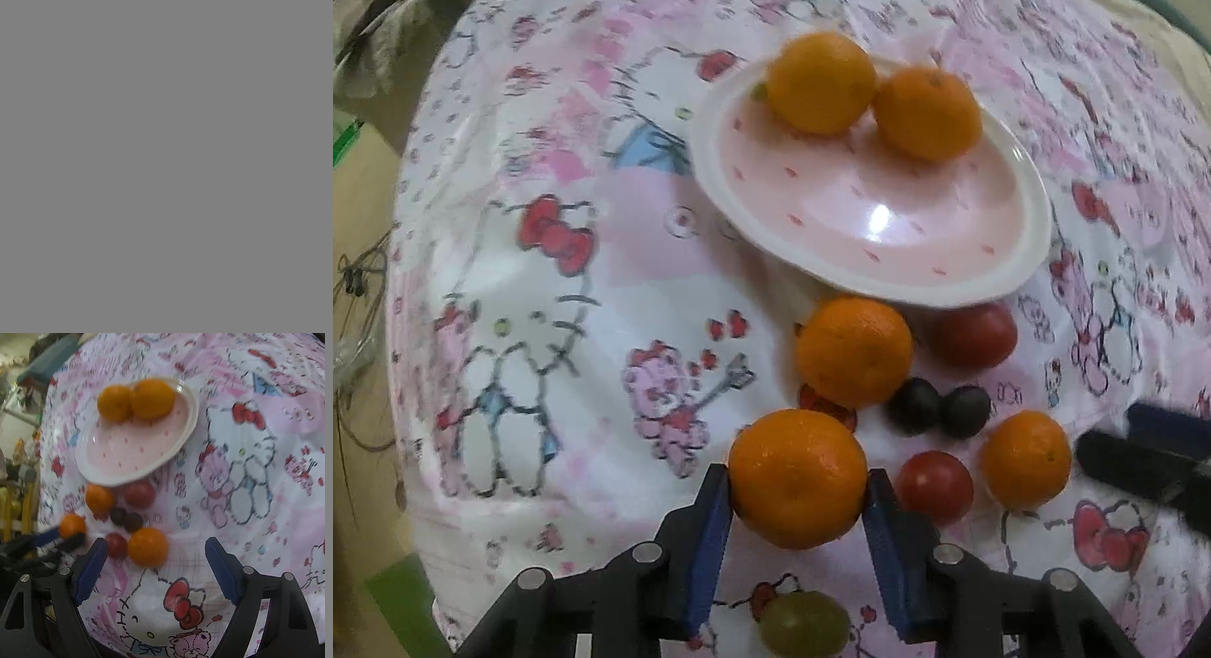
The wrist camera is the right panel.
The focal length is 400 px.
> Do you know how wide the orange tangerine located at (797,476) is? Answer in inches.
The orange tangerine located at (797,476) has a width of 1.6 in.
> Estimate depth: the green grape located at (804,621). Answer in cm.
In this image, the depth of the green grape located at (804,621) is roughly 11.9 cm.
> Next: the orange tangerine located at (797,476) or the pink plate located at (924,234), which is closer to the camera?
Of the orange tangerine located at (797,476) and the pink plate located at (924,234), nearest the camera position is the orange tangerine.
